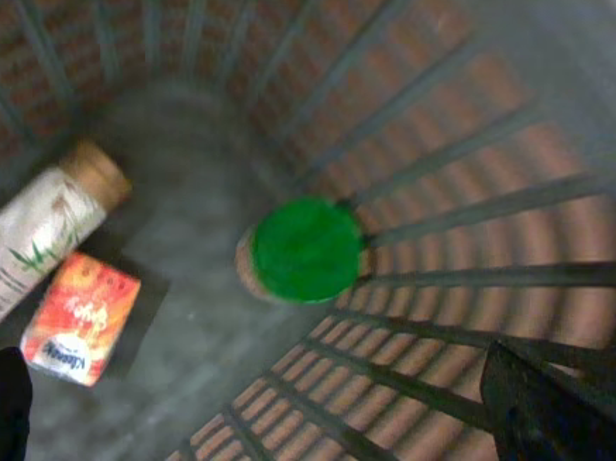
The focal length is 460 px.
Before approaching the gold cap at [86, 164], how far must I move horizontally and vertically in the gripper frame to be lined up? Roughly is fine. left: 12 cm, then down: 4 cm
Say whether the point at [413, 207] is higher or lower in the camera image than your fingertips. higher
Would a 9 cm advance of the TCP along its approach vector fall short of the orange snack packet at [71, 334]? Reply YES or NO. YES
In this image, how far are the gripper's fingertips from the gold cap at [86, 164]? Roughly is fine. 25 cm
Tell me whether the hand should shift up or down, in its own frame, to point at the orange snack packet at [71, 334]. down
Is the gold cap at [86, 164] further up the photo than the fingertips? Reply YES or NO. YES
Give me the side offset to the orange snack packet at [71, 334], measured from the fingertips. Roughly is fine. left: 12 cm
